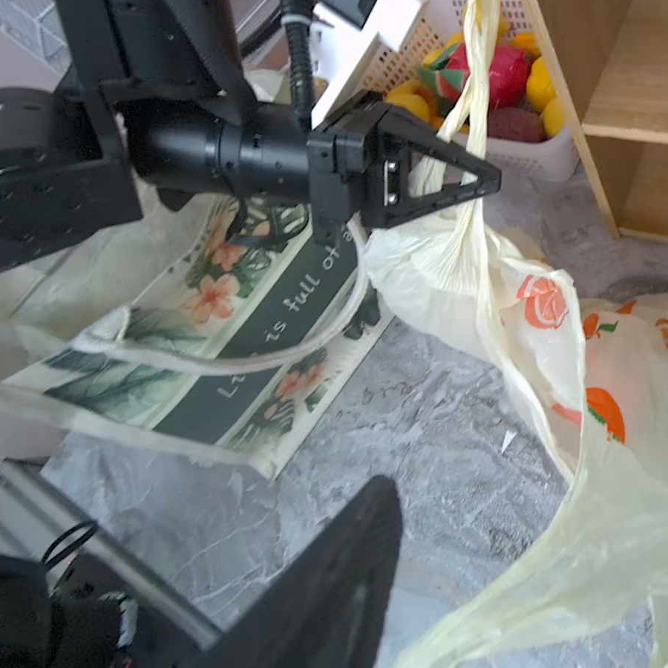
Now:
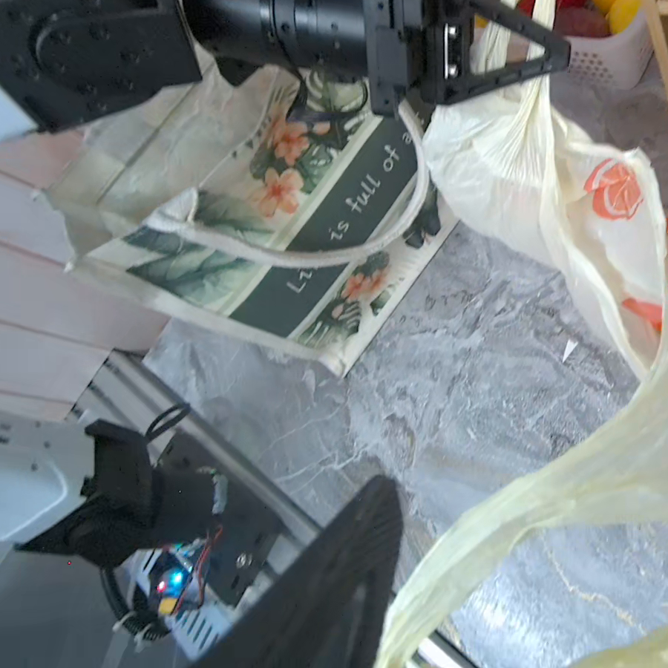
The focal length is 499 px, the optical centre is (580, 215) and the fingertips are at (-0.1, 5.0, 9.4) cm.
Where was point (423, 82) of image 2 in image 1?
[364, 209]
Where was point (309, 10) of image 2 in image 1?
[254, 148]
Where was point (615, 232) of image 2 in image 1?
[544, 342]
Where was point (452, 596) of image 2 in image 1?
out of view
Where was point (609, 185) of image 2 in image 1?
[539, 294]
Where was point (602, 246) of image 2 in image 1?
[532, 354]
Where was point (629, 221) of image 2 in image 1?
[556, 331]
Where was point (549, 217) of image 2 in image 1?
[484, 324]
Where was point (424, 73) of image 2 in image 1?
[365, 202]
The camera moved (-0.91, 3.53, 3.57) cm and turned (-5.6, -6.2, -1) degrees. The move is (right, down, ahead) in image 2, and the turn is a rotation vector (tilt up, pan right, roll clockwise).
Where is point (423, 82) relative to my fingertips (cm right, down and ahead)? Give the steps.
Match in image 1: (364, 209)
Lens distortion: small, but non-square pixels can throw off triangulation
Depth ≈ 28.3 cm
Right of the camera ≈ -8.9 cm
Down from the camera ≈ -7.1 cm
Offset = (right, down, depth) - fingertips = (-8.9, -7.1, 28.3) - (-0.1, 5.0, 9.4) = (-8.8, -12.1, 18.9) cm
Between the fingers? no
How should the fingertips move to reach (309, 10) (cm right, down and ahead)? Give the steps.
Match in image 1: (254, 148)
Lens distortion: small, but non-square pixels can throw off triangulation
Depth ≈ 26.4 cm
Right of the camera ≈ -14.3 cm
Down from the camera ≈ -10.2 cm
Offset = (right, down, depth) - fingertips = (-14.3, -10.2, 26.4) - (-0.1, 5.0, 9.4) = (-14.2, -15.2, 17.0) cm
Between the fingers? no
